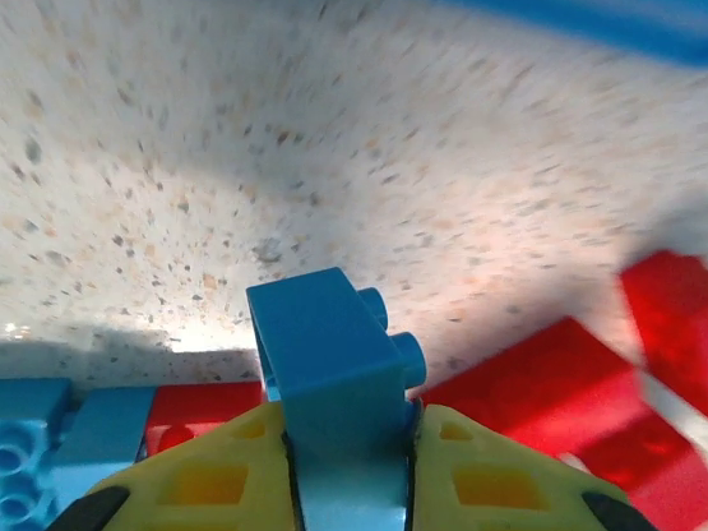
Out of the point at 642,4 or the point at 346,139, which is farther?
the point at 346,139

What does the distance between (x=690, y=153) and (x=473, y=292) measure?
0.080 meters

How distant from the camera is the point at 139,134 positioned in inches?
4.88

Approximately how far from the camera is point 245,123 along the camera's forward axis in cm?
12.8

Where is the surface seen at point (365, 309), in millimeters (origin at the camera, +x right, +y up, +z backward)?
(2, -8, -90)

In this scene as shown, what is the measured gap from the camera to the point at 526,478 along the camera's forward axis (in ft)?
0.228

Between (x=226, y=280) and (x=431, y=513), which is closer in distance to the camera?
(x=431, y=513)

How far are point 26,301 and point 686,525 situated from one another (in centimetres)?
21.9

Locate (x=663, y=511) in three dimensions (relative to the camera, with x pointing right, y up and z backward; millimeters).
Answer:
(101, -80, -164)

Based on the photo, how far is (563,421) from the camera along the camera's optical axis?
0.465 ft

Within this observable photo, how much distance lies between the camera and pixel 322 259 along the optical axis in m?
0.145

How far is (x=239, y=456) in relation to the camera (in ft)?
0.233

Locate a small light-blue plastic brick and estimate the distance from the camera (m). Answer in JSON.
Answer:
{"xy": [324, 349], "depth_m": 0.082}

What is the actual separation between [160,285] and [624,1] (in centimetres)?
13.1

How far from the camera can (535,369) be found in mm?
154

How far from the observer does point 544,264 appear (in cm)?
15.9

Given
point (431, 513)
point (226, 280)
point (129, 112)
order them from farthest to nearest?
point (226, 280), point (129, 112), point (431, 513)
